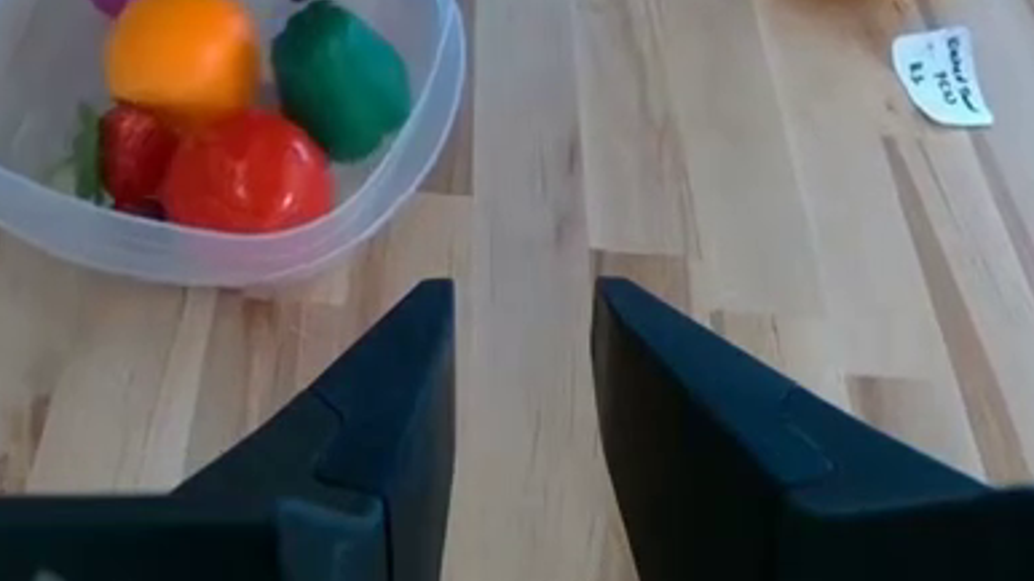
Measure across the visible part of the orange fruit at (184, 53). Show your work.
Physical size: about 4.9 cm
Edges: (105, 53), (258, 53)
Size in the image = 258 - 105 = 153 px
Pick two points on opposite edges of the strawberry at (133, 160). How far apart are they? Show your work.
Physical size: about 2.2 cm
Edges: (99, 151), (164, 168)
Size in the image = sqrt((164 - 99)^2 + (168 - 151)^2) = 67 px
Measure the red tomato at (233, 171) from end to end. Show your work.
Physical size: about 5.1 cm
Edges: (170, 171), (328, 171)
Size in the image = 328 - 170 = 158 px
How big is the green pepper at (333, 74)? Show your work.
Physical size: about 5.0 cm
Edges: (285, 29), (392, 130)
Size in the image = sqrt((392 - 285)^2 + (130 - 29)^2) = 147 px
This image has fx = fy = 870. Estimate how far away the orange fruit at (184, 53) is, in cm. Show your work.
Depth = focal length * physical size / size in the image = 870 * 4.9 / 153 = 27.9 cm
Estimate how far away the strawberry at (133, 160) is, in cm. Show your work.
Depth = focal length * physical size / size in the image = 870 * 2.2 / 67 = 28.6 cm
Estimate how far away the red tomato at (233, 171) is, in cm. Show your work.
Depth = focal length * physical size / size in the image = 870 * 5.1 / 158 = 28.1 cm
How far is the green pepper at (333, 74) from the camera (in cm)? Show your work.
Depth = focal length * physical size / size in the image = 870 * 5.0 / 147 = 29.6 cm
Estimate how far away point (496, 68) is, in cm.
37.1
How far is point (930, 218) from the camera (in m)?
0.354
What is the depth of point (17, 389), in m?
0.269
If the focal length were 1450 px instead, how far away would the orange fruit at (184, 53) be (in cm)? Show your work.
Depth = focal length * physical size / size in the image = 1450 * 4.9 / 153 = 46.4 cm
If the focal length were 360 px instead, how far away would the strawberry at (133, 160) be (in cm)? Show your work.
Depth = focal length * physical size / size in the image = 360 * 2.2 / 67 = 11.8 cm
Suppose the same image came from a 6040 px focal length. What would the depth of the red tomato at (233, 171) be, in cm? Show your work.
Depth = focal length * physical size / size in the image = 6040 * 5.1 / 158 = 195.0 cm
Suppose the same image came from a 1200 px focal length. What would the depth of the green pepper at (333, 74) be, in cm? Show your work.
Depth = focal length * physical size / size in the image = 1200 * 5.0 / 147 = 40.8 cm
